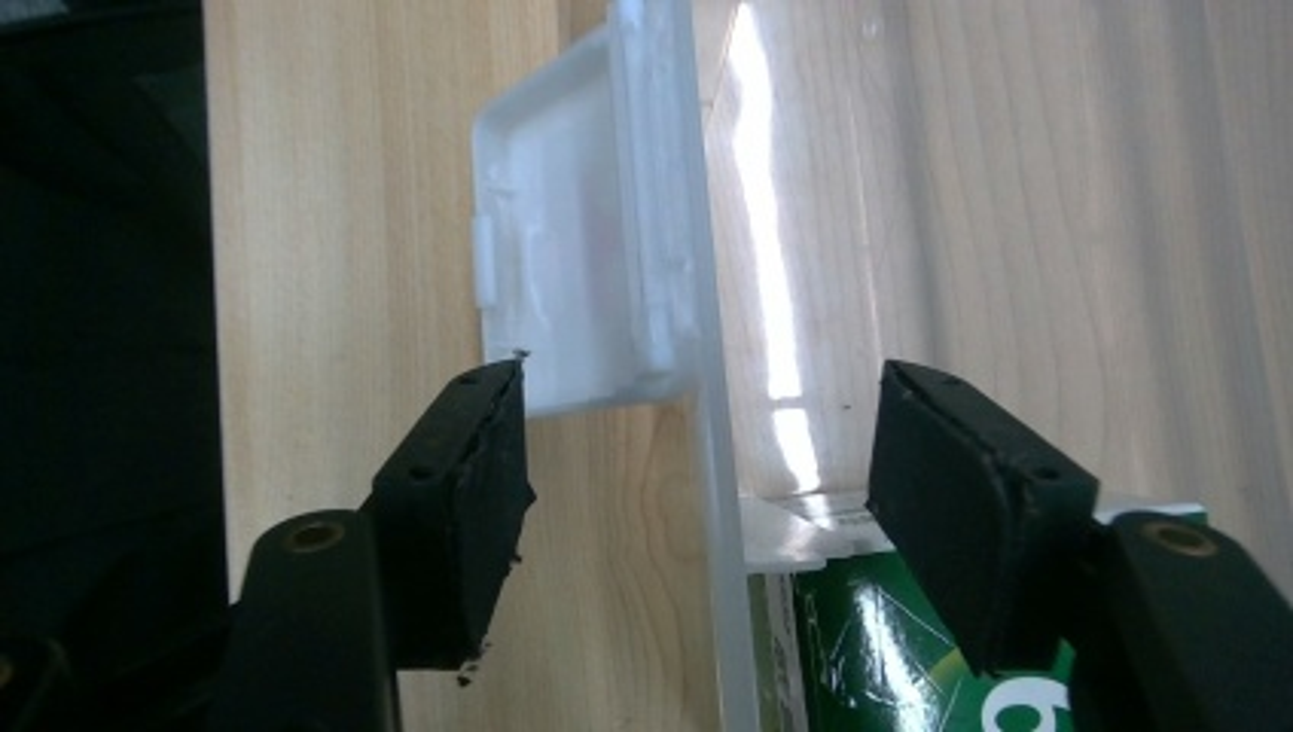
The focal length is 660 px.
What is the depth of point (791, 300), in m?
0.198
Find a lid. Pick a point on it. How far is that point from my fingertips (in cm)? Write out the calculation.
Where the fingertips would meet: pixel (697, 416), depth ≈ 11.2 cm
Lid: pixel (580, 236), depth ≈ 12.9 cm
Ahead = object depth − fingertip depth = 12.9 − 11.2 = 1.7 cm
Right of the fingertips ≈ -2.1 cm
Down from the fingertips ≈ -3.4 cm
Straight-line distance = √(ahead² + right² + down²) = √(1.7² + (-2.1)² + (-3.4)²) = 4.3 cm
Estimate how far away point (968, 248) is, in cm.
20.0
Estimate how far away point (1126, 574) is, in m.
0.061
